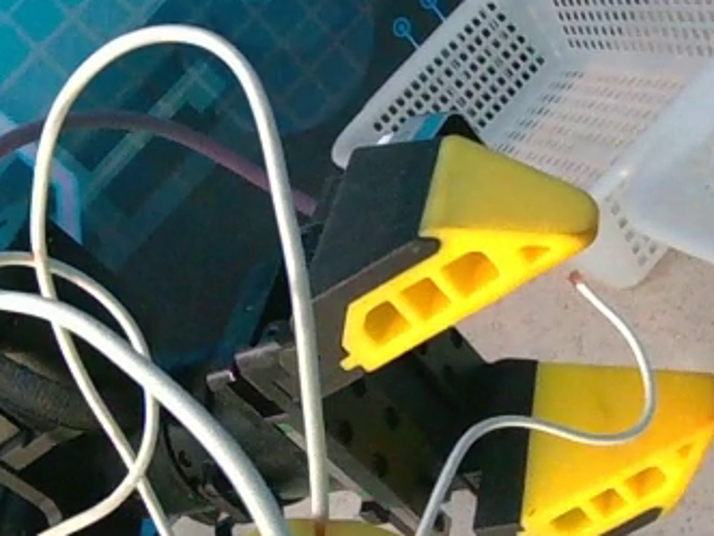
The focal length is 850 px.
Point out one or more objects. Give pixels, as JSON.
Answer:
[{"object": "cable", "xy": [308, 351]}]

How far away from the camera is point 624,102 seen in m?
0.696

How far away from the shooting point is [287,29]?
28.62 inches

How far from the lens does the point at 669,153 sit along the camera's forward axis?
1.504 feet

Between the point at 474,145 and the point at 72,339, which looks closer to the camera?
the point at 474,145

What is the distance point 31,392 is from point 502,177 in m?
0.149

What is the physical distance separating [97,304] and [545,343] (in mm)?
386

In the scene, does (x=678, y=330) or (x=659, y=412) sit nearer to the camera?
(x=659, y=412)

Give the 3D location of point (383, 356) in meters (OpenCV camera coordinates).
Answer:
(0.006, 0.020, 0.193)

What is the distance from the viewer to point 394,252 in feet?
0.588

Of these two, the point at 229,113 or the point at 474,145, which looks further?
the point at 229,113

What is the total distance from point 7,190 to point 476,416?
1.718 feet

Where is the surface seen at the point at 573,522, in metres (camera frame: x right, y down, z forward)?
(0.060, 0.071, 0.239)

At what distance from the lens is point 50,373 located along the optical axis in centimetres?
24.3

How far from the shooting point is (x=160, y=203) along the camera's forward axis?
0.720m

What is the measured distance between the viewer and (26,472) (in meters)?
0.264

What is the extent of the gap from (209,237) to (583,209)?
1.936 ft

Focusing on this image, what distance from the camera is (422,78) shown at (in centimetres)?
77.2
